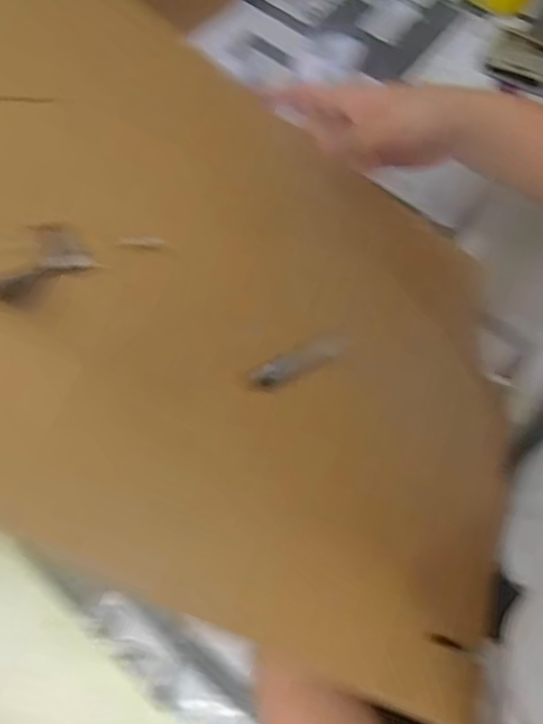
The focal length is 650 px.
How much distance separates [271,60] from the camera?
625 mm

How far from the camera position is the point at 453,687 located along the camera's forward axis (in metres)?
0.33

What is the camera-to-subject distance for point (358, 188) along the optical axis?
1.332ft

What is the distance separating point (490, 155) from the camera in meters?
0.36

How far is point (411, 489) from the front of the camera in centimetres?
36.3

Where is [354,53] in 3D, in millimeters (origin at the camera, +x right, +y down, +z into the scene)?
(80, -301, 579)

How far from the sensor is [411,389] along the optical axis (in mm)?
384

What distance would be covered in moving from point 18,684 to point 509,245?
469 millimetres

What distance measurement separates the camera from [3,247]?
303mm

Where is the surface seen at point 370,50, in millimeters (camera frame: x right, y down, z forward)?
(100, -318, 603)

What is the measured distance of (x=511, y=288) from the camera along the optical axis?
0.52 meters

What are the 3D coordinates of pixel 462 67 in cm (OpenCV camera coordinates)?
(19.3, -29.9, 58.8)

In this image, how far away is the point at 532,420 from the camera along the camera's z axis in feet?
1.60
